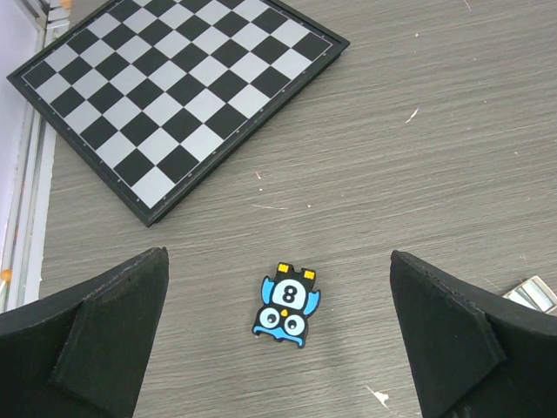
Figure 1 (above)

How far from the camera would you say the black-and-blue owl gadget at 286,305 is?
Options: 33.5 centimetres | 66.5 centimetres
33.5 centimetres
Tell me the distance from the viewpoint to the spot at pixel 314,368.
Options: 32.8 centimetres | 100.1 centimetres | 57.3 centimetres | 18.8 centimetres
32.8 centimetres
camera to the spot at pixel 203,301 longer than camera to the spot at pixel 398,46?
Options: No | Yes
No
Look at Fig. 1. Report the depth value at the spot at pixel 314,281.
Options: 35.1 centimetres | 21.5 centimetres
35.1 centimetres
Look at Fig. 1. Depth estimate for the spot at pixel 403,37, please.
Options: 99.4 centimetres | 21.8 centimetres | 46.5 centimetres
46.5 centimetres
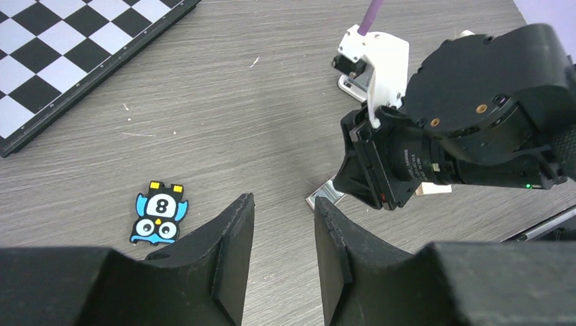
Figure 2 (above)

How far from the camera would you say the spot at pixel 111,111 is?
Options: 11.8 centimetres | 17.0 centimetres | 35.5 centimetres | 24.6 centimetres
35.5 centimetres
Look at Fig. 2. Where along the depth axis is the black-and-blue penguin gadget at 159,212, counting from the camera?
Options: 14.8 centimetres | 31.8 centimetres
31.8 centimetres
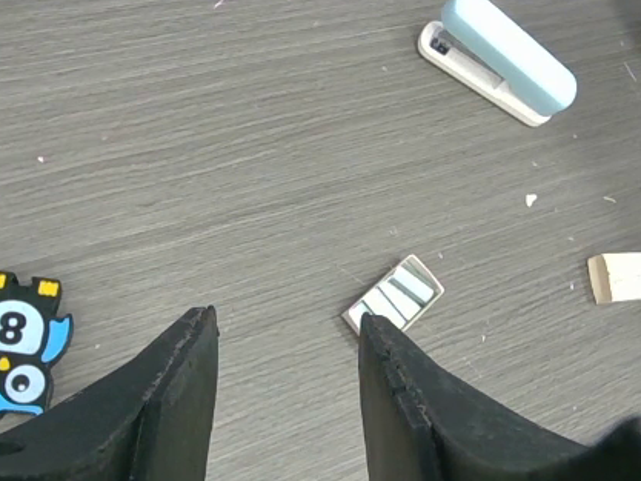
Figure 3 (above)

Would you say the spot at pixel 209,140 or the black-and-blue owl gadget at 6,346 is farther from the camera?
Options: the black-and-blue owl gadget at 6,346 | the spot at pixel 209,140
the spot at pixel 209,140
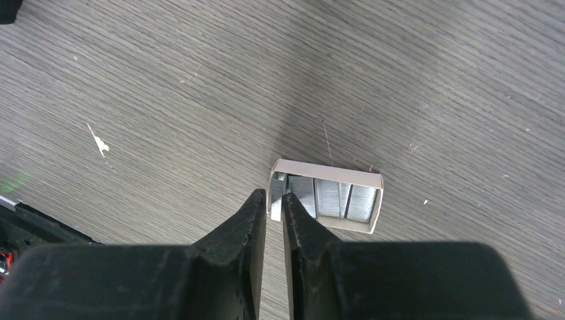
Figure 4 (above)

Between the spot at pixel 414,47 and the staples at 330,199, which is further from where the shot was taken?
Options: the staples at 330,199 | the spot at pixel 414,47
the staples at 330,199
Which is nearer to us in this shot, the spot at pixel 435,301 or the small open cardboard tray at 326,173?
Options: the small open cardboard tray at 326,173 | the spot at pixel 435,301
the spot at pixel 435,301
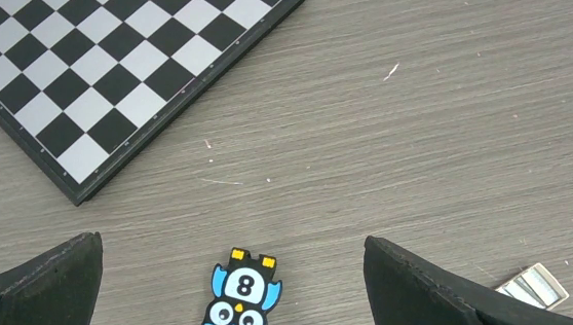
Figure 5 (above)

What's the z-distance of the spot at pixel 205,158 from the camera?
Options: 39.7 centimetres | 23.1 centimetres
39.7 centimetres
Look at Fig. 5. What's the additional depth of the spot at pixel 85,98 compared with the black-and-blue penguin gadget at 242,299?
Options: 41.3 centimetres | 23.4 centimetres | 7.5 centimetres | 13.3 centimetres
7.5 centimetres
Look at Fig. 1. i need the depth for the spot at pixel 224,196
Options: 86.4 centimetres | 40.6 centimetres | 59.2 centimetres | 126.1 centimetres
40.6 centimetres
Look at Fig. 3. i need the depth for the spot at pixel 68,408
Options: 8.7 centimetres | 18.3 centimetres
8.7 centimetres
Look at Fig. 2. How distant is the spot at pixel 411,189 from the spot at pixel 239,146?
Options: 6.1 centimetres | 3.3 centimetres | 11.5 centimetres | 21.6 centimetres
21.6 centimetres
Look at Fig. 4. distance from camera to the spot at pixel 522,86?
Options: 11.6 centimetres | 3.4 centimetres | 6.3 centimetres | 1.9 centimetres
11.6 centimetres
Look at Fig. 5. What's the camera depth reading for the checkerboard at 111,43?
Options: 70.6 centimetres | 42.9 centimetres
42.9 centimetres
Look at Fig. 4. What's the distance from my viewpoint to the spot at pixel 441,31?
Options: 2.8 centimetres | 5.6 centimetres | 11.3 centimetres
11.3 centimetres
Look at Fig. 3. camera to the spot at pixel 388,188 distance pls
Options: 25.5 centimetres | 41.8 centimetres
41.8 centimetres
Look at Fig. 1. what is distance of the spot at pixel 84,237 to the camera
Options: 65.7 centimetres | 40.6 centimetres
40.6 centimetres
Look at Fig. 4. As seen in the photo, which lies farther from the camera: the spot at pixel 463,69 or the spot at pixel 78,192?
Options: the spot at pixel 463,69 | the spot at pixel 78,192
the spot at pixel 78,192
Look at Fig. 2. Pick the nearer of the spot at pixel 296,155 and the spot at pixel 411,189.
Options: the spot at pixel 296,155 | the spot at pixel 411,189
the spot at pixel 411,189
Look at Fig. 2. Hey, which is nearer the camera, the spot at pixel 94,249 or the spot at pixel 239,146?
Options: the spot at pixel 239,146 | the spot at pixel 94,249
the spot at pixel 94,249
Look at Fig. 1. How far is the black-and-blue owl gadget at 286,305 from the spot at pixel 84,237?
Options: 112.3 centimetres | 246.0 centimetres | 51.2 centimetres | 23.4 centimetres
23.4 centimetres
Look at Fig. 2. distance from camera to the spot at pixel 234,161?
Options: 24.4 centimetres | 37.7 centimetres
37.7 centimetres
